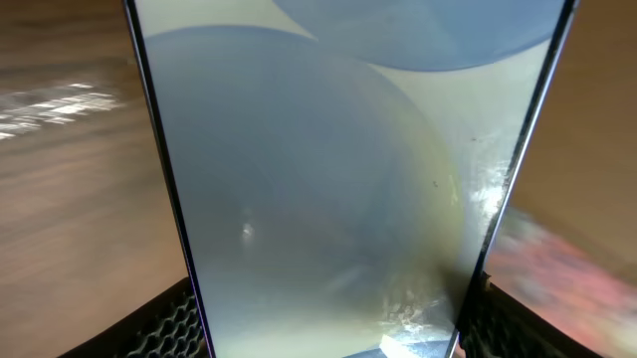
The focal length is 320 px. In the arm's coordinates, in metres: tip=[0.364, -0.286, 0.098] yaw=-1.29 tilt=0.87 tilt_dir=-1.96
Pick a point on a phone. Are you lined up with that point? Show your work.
Phone: at (343, 108)
Spot straight below the gripper: (316, 293)
Gap right in the image ≈ 0.019 m
Gap up in the image ≈ 0.053 m
Image right, in the arm's axes = (cos(yaw), sin(yaw)) = (cos(-1.29), sin(-1.29)) = (0.277, -0.961)
Image up, in the arm's axes = (-sin(yaw), cos(yaw)) = (0.961, 0.277)
Move = gap right × image right + gap up × image up = 0.019 × (0.277, -0.961) + 0.053 × (0.961, 0.277) = (0.056, -0.004) m
Target = tip + move = (0.364, -0.286) + (0.056, -0.004) = (0.420, -0.290) m
Distance to move = √(0.056² + (-0.004)²) = 0.056 m
Lined up (within 0.02 m)? 0.056 ≥ 0.02, so no
